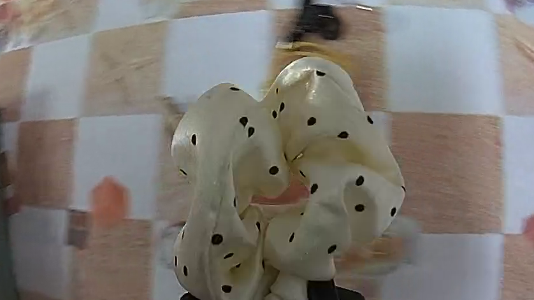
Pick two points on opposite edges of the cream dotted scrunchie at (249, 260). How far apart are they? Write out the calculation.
Physical size ≈ 6.1 cm
Opposite edges: (185, 288), (398, 167)
Size in pixels = √((398 - 185)² + (288 - 167)²) = 245 px
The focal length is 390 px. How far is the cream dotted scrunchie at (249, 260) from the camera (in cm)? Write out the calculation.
Depth = focal length · physical size / size in pixels = 390 · 6.1 / 245 = 9.7 cm
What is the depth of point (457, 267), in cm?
18.6
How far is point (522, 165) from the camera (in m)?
0.183
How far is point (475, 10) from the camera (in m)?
0.197
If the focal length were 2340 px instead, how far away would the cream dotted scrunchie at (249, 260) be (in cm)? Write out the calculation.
Depth = focal length · physical size / size in pixels = 2340 · 6.1 / 245 = 58.3 cm
